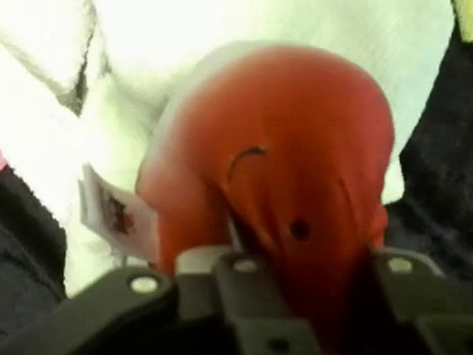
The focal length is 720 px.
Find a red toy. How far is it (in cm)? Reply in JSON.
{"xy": [296, 116], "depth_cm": 14.2}
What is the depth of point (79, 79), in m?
0.280
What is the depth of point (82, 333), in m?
0.107
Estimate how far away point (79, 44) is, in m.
0.269
